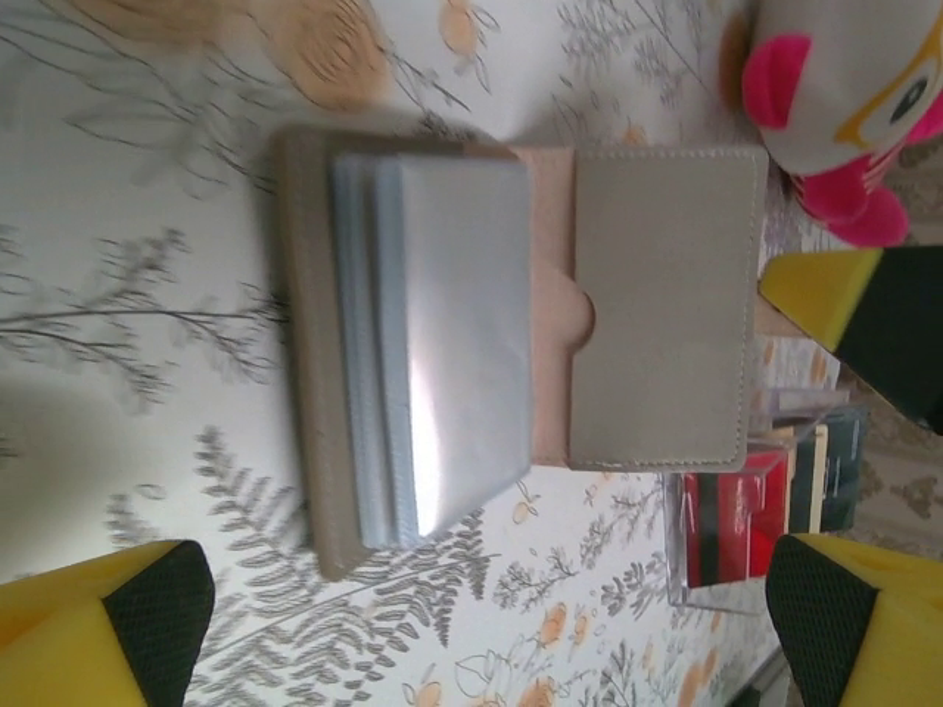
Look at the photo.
Question: gripper has to go right for the half-open holder at (643, 236)?
Answer: Yes

Question: Determine how far the end effector tips are from the pink-and-white plush toy. Reply in plain English.
Answer: Approximately 0.284 m.

Question: how far forward along the approach axis is the half-open holder at (643, 236) relative to the finger tips
Reply in plain English.
Answer: Something like 0.102 m.

